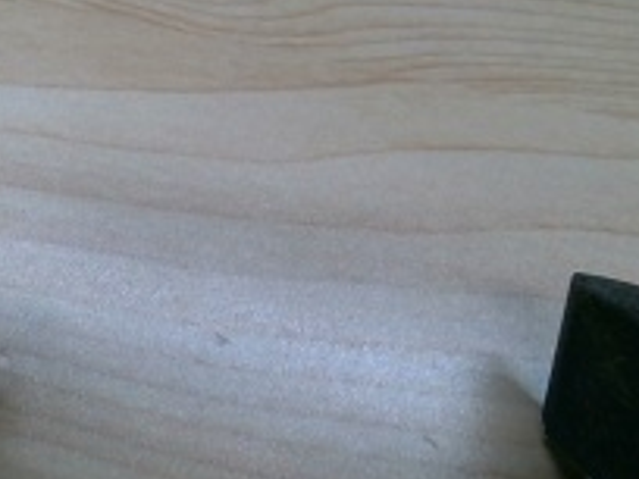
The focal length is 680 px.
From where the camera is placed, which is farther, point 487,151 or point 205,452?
point 487,151

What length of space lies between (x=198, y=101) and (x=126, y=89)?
0.014 meters

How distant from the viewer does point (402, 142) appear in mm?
128

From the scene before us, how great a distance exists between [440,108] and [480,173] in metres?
0.016

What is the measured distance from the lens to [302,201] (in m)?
0.118

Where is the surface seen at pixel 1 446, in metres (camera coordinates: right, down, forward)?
(-0.045, 0.029, 0.089)

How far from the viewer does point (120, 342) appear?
0.329ft

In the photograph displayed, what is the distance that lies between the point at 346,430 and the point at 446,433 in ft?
0.048

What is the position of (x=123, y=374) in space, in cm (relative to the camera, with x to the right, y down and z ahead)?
(-2.9, 2.0, 9.8)

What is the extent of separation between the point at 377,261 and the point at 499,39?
0.190 ft

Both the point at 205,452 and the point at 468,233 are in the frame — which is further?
the point at 468,233

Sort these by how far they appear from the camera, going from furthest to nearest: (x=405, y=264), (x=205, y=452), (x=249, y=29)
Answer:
(x=249, y=29) → (x=405, y=264) → (x=205, y=452)

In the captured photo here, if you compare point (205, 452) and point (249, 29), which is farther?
point (249, 29)

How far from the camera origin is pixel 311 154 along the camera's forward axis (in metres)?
0.123

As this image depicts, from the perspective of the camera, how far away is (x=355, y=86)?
13.3 cm

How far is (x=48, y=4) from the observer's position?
13.3 centimetres

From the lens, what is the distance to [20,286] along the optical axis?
0.102m

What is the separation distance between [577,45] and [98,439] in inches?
4.62

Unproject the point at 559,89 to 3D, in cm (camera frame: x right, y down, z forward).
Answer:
(4.4, -2.8, 13.9)

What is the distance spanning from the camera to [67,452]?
0.091 m

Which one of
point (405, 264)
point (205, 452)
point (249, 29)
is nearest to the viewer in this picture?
point (205, 452)

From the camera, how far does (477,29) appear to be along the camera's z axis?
0.475 ft
